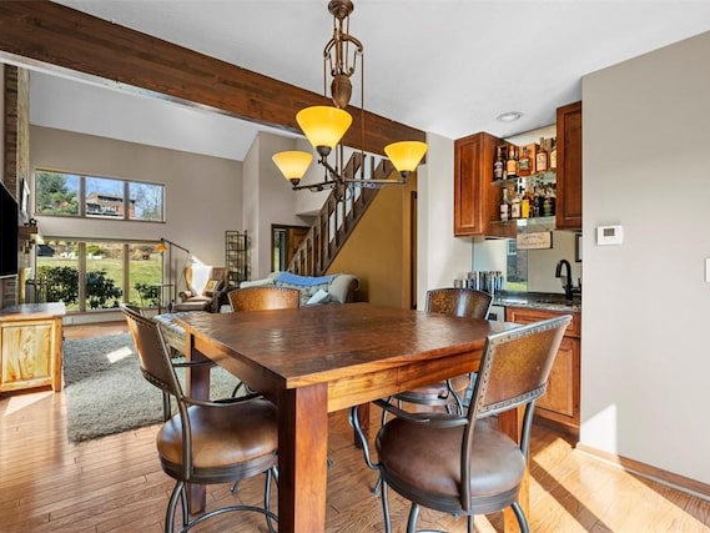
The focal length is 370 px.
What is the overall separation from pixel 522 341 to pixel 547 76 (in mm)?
2194

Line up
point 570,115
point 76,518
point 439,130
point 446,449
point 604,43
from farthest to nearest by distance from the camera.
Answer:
1. point 439,130
2. point 570,115
3. point 604,43
4. point 76,518
5. point 446,449

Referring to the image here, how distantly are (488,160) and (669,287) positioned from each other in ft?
5.78

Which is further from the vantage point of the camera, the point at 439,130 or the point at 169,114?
the point at 169,114

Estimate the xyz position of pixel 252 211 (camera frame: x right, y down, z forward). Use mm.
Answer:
(-2442, -1303, 8594)

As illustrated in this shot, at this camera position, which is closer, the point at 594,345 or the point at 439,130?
the point at 594,345

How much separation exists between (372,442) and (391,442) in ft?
4.08

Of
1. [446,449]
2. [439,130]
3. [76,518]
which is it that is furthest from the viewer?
[439,130]

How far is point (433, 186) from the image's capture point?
3546 millimetres

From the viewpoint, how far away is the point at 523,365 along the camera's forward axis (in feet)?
3.52

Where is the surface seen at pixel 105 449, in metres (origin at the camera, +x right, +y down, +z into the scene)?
(-1.60, 1.17, 2.28)

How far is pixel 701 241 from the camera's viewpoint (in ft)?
6.63

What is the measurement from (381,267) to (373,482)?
378 centimetres

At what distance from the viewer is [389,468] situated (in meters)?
1.18

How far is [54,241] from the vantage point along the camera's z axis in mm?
6936

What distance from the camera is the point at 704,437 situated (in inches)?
78.3

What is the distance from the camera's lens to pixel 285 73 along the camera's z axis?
93.7 inches

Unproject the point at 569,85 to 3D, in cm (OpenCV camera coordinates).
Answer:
(148, -125, 258)

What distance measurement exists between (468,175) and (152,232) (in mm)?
7129

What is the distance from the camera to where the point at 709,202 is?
2004 millimetres

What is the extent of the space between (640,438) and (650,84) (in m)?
2.07

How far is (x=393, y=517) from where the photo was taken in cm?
171

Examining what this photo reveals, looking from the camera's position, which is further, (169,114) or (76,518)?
(169,114)
